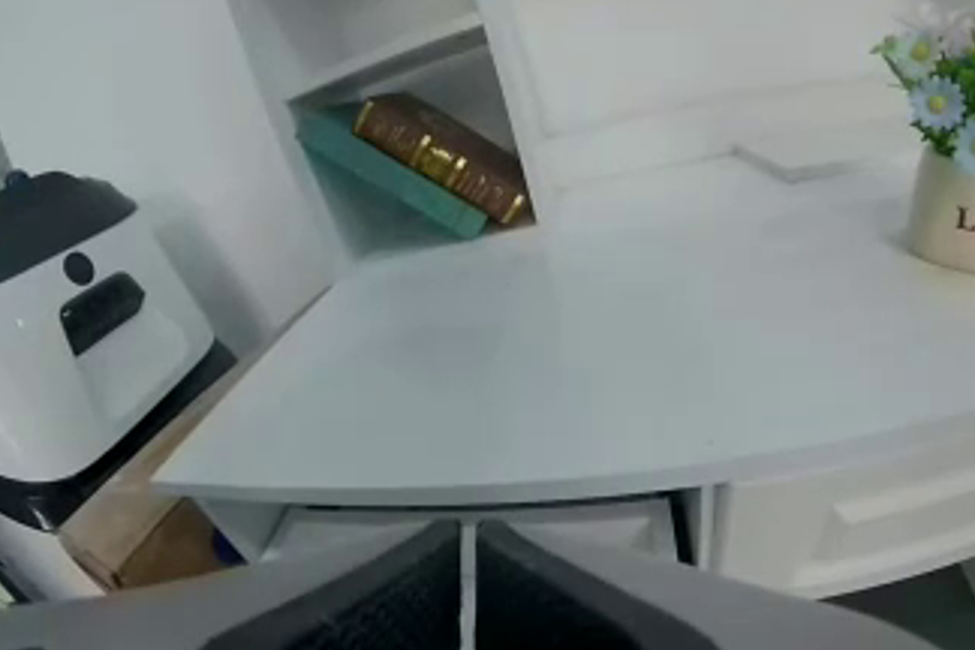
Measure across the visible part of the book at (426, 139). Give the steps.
Actual span ≈ 21.8 cm
Opposite edges: (367, 102), (528, 203)
Apparent span = √((528 − 367)² + (203 − 102)²) = 190 px
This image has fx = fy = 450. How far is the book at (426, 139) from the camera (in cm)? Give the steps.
Depth = focal length × actual span ÷ apparent span = 450 × 21.8 ÷ 190 = 51.6 cm
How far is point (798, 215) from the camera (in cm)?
37.6
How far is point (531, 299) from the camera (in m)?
0.375
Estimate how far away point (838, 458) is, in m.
0.176
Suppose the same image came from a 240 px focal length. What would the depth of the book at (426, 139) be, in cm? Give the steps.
Depth = focal length × actual span ÷ apparent span = 240 × 21.8 ÷ 190 = 27.5 cm
